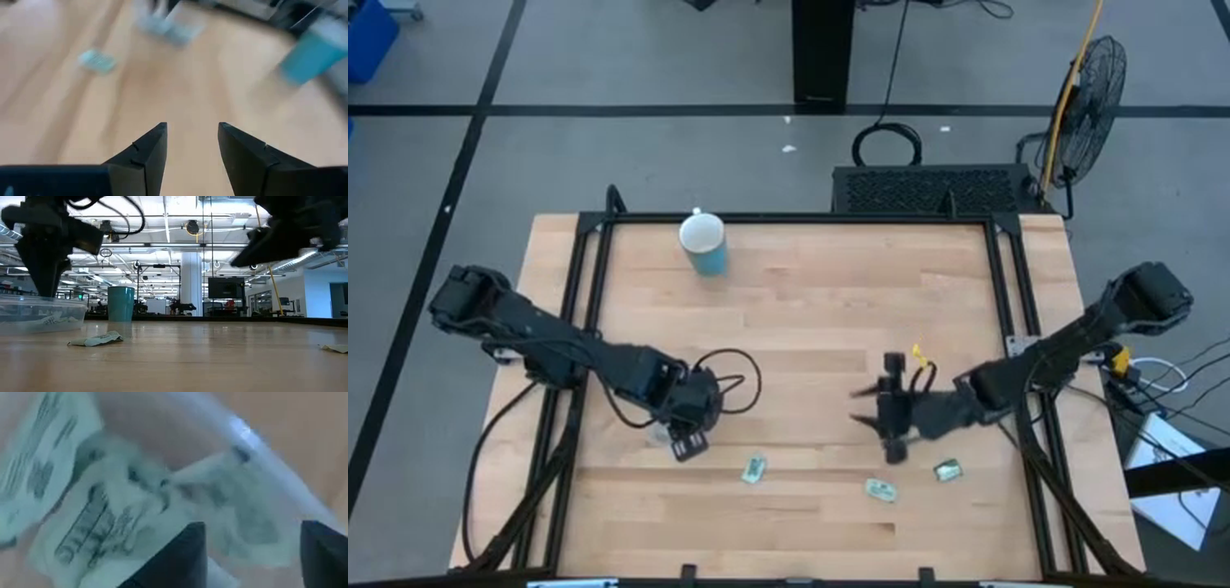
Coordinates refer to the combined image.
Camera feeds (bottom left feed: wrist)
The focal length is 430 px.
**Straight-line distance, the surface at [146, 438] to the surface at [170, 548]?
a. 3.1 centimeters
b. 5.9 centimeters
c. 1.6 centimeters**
b.

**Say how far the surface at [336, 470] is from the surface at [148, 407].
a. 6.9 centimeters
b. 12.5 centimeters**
a.

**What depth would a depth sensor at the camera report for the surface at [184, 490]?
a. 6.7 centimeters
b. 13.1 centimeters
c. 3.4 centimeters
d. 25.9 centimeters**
b.

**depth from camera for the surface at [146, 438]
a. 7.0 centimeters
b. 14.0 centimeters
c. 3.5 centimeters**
b.

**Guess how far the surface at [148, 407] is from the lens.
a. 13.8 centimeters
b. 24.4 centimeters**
a.

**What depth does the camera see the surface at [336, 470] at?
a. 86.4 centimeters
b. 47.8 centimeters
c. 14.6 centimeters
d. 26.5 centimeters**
c.

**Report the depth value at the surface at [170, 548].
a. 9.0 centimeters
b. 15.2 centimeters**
a.

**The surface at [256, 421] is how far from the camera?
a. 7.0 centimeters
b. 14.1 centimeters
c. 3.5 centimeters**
b.

